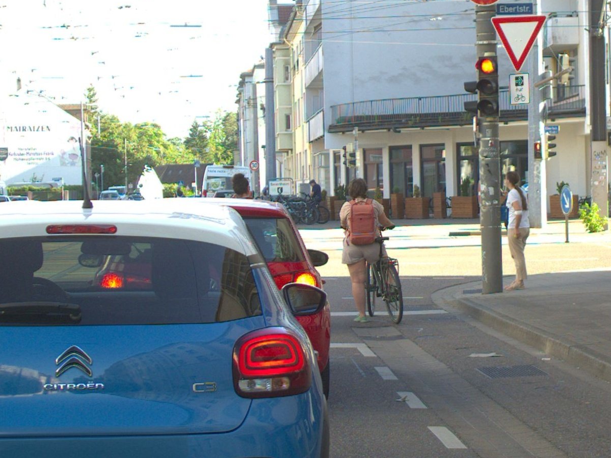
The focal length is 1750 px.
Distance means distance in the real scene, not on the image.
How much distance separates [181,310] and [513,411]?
22.2ft

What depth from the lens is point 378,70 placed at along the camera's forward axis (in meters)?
73.8

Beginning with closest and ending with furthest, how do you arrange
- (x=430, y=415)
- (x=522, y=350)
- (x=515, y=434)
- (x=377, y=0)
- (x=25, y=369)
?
(x=25, y=369)
(x=515, y=434)
(x=430, y=415)
(x=522, y=350)
(x=377, y=0)

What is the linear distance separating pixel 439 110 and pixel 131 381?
68.8m

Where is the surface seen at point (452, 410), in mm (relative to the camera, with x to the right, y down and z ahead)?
(1037, 1271, 12318)

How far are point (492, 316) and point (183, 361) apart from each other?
14.9 meters

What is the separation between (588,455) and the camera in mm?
10074

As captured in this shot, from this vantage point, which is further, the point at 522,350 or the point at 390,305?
the point at 390,305

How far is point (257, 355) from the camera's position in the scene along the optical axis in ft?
19.3

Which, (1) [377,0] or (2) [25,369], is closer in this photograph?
(2) [25,369]

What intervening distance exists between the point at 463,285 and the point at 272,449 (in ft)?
68.3

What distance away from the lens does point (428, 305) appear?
2285 centimetres

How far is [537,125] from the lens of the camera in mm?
67995

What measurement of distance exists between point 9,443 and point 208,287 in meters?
0.82

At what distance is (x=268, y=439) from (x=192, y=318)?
0.46 meters

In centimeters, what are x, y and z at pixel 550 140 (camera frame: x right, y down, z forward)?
(819, -292, 5816)

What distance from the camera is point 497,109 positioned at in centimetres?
7415

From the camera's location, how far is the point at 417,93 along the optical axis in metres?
73.9

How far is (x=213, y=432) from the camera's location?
559 centimetres

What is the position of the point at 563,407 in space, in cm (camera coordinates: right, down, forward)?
(180, 123, 1215)

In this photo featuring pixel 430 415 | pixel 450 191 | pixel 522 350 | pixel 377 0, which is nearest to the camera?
pixel 430 415

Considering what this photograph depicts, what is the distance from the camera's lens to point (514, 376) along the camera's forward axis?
14.3 m

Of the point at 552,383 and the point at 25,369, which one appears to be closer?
the point at 25,369
